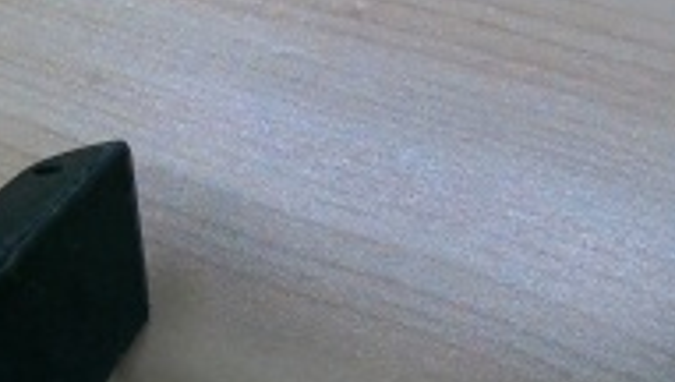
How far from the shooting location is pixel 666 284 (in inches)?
3.93

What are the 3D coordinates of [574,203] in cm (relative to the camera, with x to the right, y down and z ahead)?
(3.3, 0.2, 10.5)

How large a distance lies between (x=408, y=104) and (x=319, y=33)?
0.061 ft

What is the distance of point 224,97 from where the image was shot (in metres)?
0.116

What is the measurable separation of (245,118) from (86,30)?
0.031m

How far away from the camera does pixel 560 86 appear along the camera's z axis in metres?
0.113

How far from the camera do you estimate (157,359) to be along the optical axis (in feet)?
0.332

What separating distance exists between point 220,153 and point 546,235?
0.155ft

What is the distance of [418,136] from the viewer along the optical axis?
0.111 meters

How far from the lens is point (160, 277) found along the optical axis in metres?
0.106

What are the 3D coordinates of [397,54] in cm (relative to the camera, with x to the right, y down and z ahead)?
(0.9, -2.1, 11.7)

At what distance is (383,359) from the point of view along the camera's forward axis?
0.324ft

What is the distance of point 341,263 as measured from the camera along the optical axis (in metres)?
0.104

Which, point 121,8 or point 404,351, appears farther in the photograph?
point 121,8

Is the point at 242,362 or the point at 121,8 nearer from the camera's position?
the point at 242,362

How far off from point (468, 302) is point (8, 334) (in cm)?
5.6

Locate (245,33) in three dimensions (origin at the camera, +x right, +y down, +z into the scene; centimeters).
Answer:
(-1.4, -2.5, 12.0)

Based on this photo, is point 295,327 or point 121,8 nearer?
point 295,327

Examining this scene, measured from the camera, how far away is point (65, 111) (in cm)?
11.7

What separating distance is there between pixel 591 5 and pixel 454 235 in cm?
4.5

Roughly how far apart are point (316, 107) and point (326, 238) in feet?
0.068
